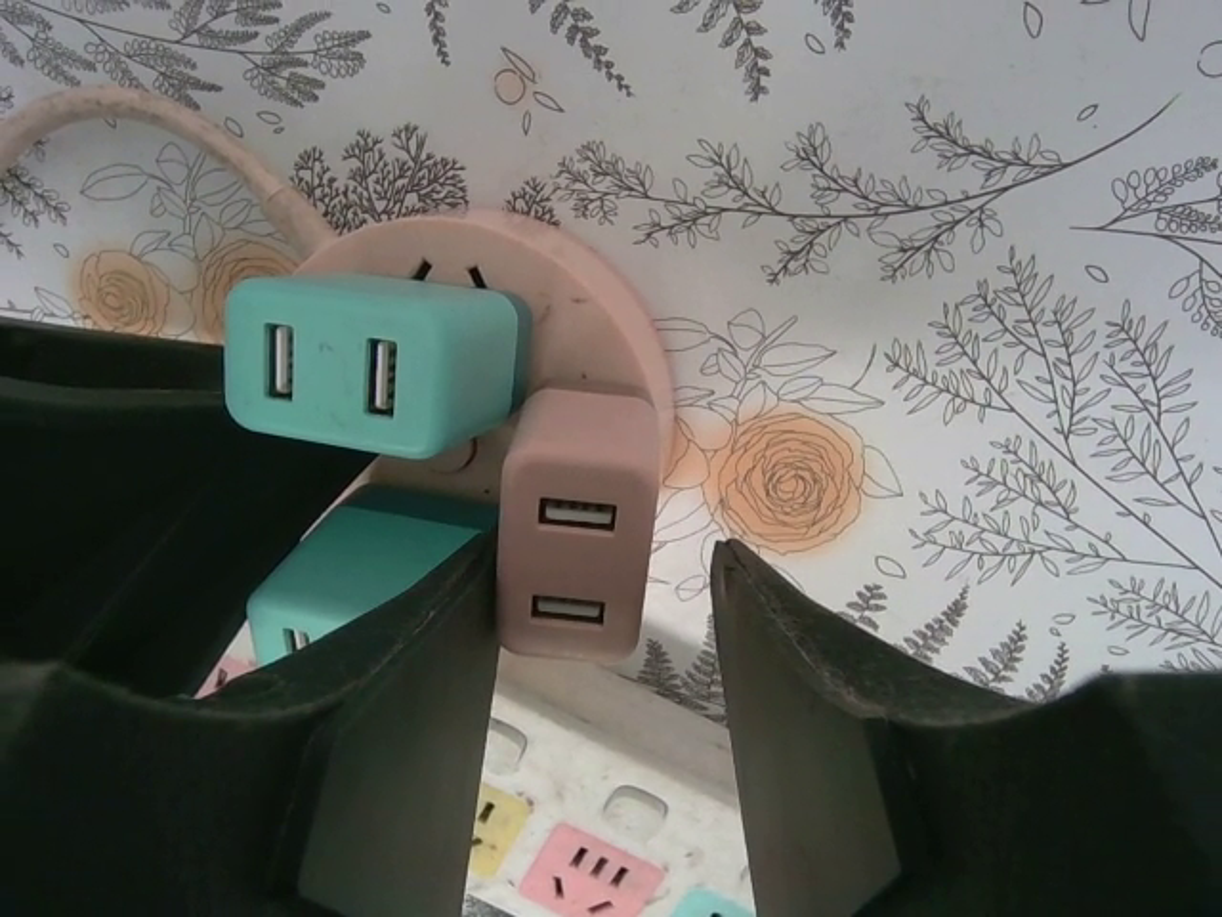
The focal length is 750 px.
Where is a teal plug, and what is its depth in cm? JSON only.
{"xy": [371, 363], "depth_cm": 11.9}
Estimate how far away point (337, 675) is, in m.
0.08
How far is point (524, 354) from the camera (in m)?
0.15
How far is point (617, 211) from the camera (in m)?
0.18
